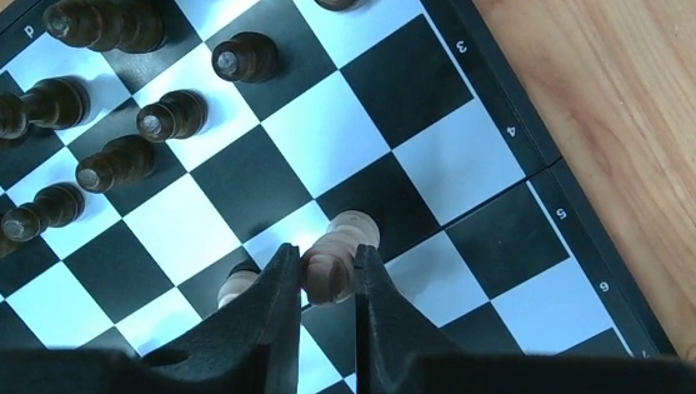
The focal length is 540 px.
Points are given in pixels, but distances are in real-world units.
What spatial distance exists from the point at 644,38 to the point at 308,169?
120 millimetres

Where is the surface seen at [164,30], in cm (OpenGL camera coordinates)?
(-5.9, 5.4, -17.2)

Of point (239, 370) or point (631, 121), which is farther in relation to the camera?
point (631, 121)

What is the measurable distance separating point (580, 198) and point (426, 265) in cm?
5.6

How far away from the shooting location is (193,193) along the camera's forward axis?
189mm

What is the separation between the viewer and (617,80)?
0.181 m

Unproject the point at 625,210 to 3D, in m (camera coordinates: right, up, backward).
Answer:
(0.101, -0.005, -0.194)

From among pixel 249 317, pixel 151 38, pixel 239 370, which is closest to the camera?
pixel 239 370

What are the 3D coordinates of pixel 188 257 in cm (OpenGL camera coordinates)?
(-5.8, -2.2, -19.6)

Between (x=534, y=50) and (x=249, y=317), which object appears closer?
(x=249, y=317)

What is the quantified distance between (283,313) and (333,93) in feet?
0.314

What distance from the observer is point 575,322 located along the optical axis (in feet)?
0.625

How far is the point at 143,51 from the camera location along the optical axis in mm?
171

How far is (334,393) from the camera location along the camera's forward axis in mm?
208

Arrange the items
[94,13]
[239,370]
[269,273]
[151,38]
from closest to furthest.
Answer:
[239,370] → [269,273] → [94,13] → [151,38]

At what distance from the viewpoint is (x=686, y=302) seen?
202 mm

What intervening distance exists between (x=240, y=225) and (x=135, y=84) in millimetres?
59

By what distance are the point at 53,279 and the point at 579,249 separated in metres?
0.192

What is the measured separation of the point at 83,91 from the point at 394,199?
0.111m

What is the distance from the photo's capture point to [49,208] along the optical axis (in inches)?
7.10

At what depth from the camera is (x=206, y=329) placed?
8.8cm

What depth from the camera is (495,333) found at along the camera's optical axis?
0.195m
